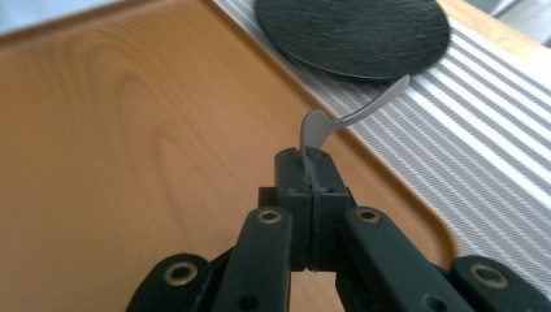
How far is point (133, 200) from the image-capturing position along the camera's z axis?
0.629ft

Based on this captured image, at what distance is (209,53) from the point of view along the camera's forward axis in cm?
27.2

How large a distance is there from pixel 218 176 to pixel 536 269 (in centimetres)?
22.6

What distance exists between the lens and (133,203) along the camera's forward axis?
19.1 cm

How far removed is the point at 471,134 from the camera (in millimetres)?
245

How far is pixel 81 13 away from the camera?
0.277 metres

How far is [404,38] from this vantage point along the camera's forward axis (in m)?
0.295

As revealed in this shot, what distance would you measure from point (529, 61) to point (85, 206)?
0.437m

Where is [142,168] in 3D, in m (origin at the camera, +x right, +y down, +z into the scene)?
(-0.096, 0.009, 0.205)

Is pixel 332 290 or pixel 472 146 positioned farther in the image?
pixel 472 146

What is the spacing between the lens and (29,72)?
0.245 m

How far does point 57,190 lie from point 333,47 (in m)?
0.259

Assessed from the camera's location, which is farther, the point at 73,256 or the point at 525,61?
the point at 525,61

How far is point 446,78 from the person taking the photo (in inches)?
11.02

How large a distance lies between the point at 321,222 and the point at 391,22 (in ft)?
0.999

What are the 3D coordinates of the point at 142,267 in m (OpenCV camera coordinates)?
(-0.081, 0.068, 0.171)
